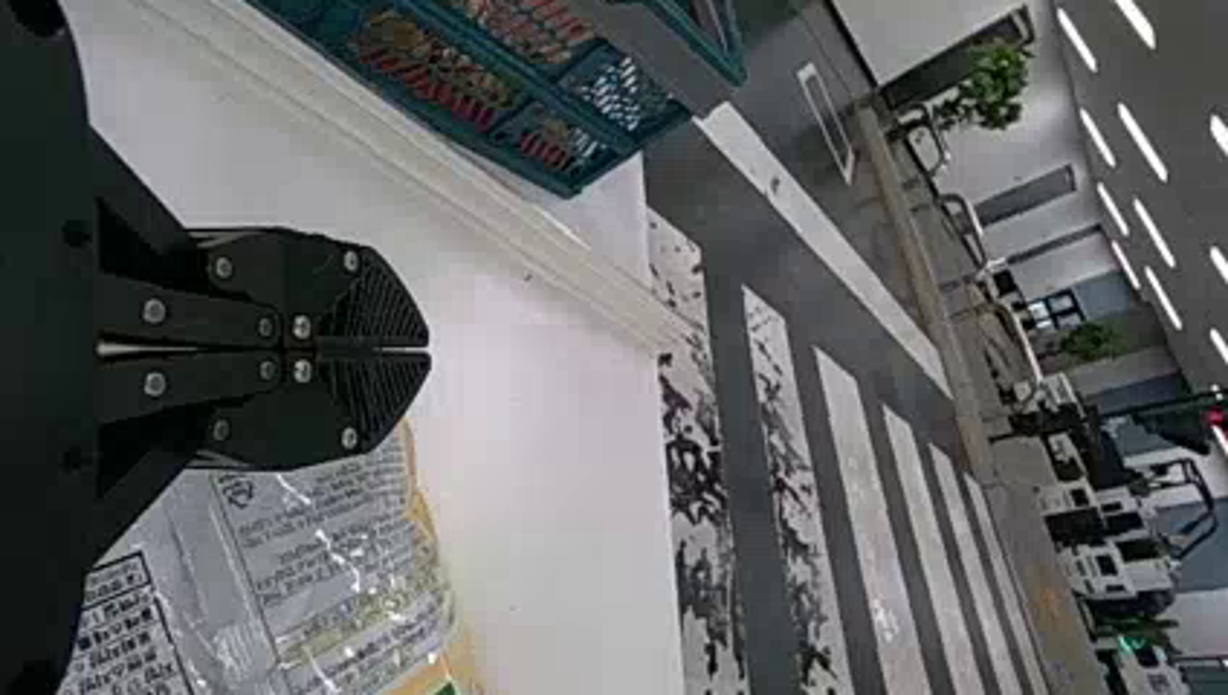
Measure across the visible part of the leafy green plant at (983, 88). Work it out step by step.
Real size ≈ 103.3 cm
Endpoints: (983, 44), (983, 125)
Size in the image = 125 - 44 = 81 px
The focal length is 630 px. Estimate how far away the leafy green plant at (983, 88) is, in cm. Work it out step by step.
Distance = focal length * real size / size in the image = 630 * 103.3 / 81 = 803.4 cm
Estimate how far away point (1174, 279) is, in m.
8.751
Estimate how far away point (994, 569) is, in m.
4.786
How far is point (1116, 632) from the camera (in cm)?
688.1
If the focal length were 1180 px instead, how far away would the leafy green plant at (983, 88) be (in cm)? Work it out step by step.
Distance = focal length * real size / size in the image = 1180 * 103.3 / 81 = 1504.9 cm
